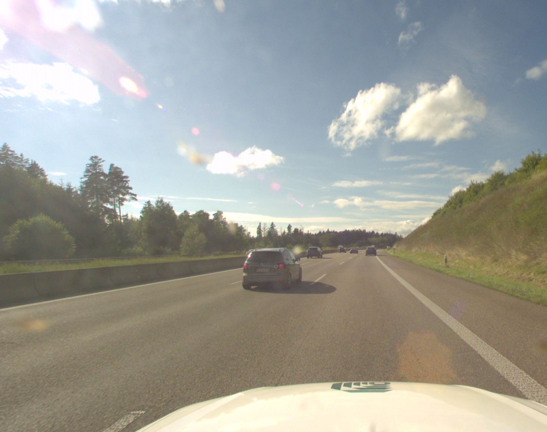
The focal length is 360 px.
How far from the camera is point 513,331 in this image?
549cm

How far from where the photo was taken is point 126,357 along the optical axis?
5.84 meters

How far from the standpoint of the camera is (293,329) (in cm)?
685

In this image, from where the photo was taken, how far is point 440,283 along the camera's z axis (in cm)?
1368

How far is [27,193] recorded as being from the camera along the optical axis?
7110 cm

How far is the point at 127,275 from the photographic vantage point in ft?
59.8

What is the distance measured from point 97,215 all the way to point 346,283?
8503 centimetres

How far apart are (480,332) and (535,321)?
155cm

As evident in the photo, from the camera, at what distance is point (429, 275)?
1743 centimetres

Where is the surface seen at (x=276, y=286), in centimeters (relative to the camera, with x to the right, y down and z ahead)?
(20, 228, 1189)

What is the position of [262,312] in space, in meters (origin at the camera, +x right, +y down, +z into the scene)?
(-0.18, 2.28, 8.80)

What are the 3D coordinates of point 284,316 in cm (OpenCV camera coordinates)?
(31, 225, 821)

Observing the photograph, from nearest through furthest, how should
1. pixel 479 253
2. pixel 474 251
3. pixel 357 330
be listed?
pixel 357 330 → pixel 479 253 → pixel 474 251

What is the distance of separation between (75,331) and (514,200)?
38.1 meters

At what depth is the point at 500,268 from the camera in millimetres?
17595

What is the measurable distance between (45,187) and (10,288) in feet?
259

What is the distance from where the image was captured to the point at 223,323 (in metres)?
7.72

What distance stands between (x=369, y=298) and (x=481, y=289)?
441cm

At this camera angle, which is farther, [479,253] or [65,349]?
[479,253]

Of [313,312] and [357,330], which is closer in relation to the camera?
[357,330]

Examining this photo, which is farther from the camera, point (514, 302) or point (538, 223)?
point (538, 223)

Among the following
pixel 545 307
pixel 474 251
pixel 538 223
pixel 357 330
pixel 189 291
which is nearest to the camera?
pixel 357 330

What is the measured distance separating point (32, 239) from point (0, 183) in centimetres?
2311
